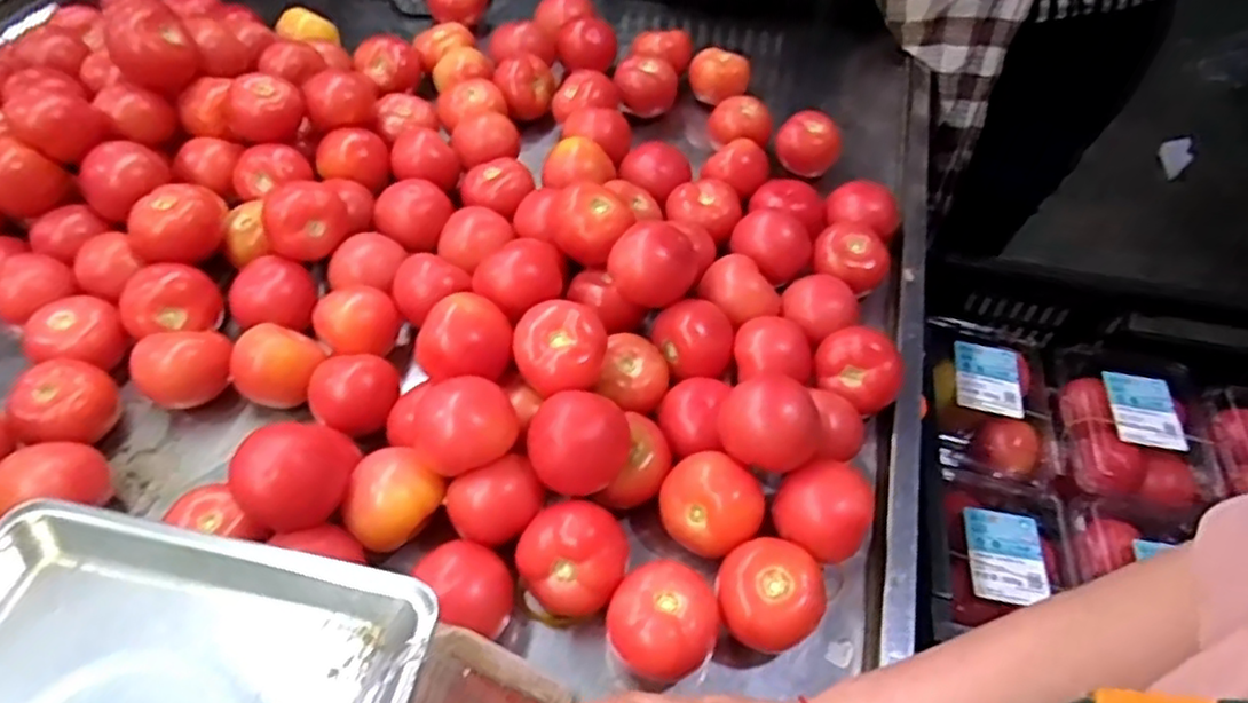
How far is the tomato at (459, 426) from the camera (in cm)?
49.5
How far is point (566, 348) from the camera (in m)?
0.510
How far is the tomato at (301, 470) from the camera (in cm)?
47.3
